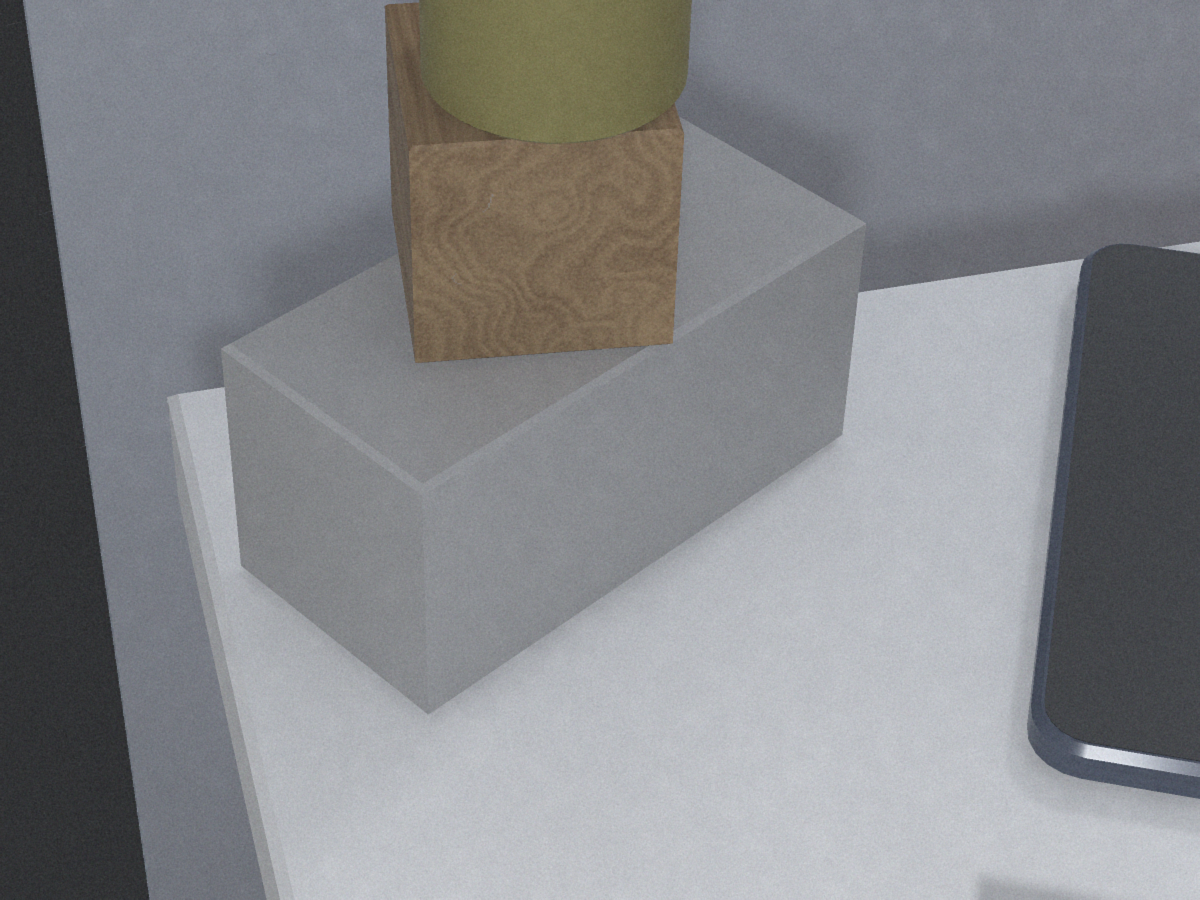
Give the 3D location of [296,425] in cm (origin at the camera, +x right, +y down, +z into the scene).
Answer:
(-4.9, -0.4, 41.3)

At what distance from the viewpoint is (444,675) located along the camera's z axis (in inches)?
16.68

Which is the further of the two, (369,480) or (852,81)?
(852,81)

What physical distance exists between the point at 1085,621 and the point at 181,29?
1.143 feet

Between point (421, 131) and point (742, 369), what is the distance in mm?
82

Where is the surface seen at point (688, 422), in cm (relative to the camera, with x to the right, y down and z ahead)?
(1.5, -0.5, 44.0)

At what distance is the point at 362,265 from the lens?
0.755m

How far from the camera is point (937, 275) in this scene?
0.818 meters

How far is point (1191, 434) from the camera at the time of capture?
47.4 centimetres

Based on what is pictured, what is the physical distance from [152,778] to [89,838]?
0.331 m

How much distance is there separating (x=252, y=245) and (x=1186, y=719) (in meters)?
0.389

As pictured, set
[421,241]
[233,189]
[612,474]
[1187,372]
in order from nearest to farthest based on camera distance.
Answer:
1. [421,241]
2. [612,474]
3. [1187,372]
4. [233,189]

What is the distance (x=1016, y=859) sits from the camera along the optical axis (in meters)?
0.407

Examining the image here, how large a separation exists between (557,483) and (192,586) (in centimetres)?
41.9

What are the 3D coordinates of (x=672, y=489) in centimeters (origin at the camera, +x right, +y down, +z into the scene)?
(1.3, 0.7, 44.7)

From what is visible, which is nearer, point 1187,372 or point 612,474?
point 612,474

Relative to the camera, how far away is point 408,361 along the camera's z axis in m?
0.417

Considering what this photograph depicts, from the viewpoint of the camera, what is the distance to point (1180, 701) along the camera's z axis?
0.423 meters

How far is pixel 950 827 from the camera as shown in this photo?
41.2cm

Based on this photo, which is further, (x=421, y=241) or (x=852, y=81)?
(x=852, y=81)

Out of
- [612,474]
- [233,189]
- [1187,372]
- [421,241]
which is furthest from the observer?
[233,189]

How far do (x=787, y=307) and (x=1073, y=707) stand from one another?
0.276 feet

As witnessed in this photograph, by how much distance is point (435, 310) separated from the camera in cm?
40.9
